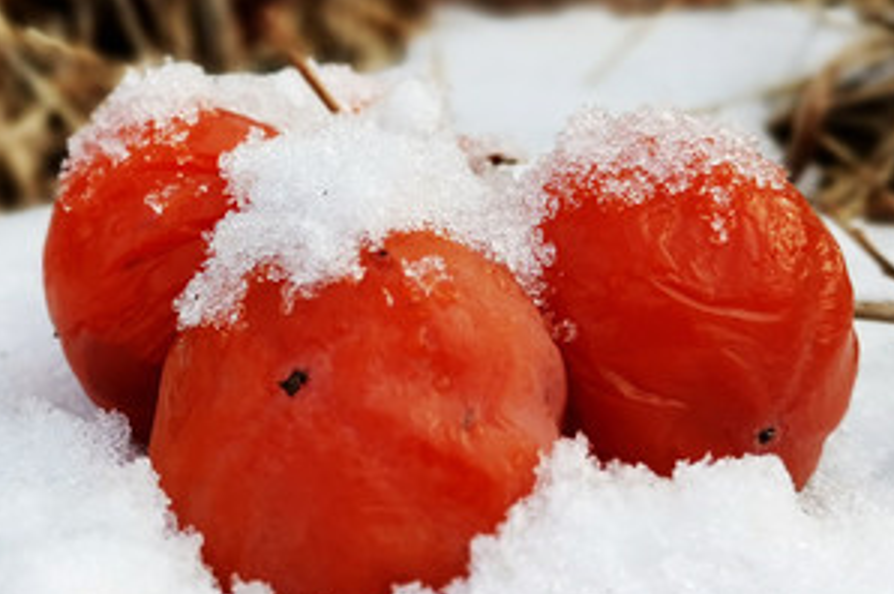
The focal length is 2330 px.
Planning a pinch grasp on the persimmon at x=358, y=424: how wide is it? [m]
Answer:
The persimmon at x=358, y=424 measures 0.050 meters across.
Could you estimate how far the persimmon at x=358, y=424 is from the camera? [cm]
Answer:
The estimated depth of the persimmon at x=358, y=424 from the camera is 31.4 centimeters.
